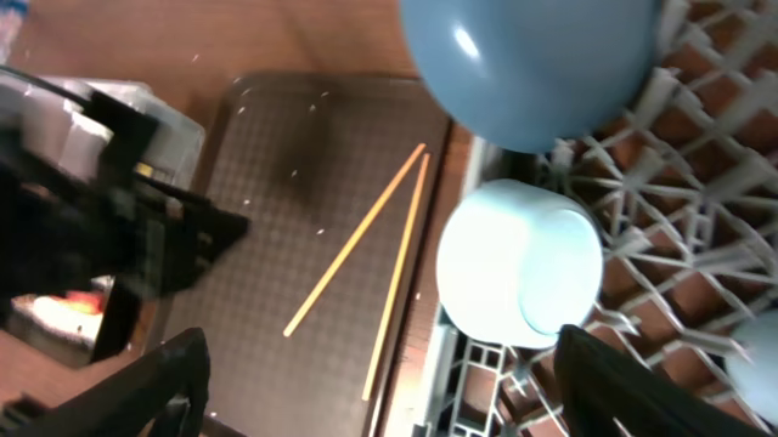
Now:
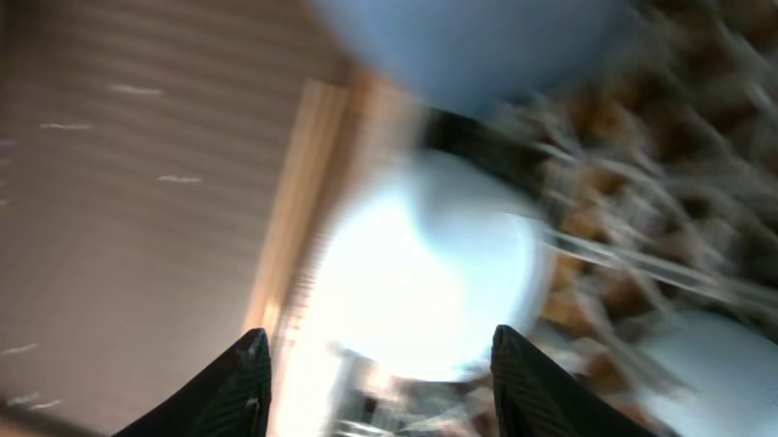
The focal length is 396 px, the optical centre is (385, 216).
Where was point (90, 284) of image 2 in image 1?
[258, 313]
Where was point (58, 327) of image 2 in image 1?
[234, 347]
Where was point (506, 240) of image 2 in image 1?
[570, 233]
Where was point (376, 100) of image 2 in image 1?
[467, 162]
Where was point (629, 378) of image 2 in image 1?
[726, 380]
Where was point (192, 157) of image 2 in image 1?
[335, 214]
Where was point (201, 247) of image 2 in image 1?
[339, 280]
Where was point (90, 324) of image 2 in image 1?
[255, 344]
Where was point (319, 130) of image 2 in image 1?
[425, 187]
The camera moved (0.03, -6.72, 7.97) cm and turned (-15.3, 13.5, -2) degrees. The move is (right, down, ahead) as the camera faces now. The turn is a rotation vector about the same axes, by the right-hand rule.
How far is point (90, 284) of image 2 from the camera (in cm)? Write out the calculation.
Match in image 1: (258, 313)
Lens distortion: small
Corrected for the turn = (258, 313) rotated by (15.3, -13.5, 2) degrees = (148, 203)
Parallax in y = 203 - 284 = -81 px
Pixels from centre = 203 - 216 = -13 px
Depth = (focal length * move down - pixels from centre * move ahead) / parallax = (396 * (-6.72) - (-13) * 7.97) / (-81) = (-2661.12 - (-103.61)) / (-81) = -2557.51 / (-81) = 31.6 cm
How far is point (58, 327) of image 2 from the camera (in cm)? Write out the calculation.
Match in image 1: (234, 347)
Lens distortion: small
Corrected for the turn = (234, 347) rotated by (15.3, -13.5, 2) degrees = (123, 238)
Parallax in y = 238 - 327 = -89 px
Pixels from centre = 238 - 216 = 22 px
Depth = (focal length * move down - pixels from centre * move ahead) / parallax = (396 * (-6.72) - 22 * 7.97) / (-89) = (-2661.12 - 175.34) / (-89) = -2836.46 / (-89) = 31.9 cm
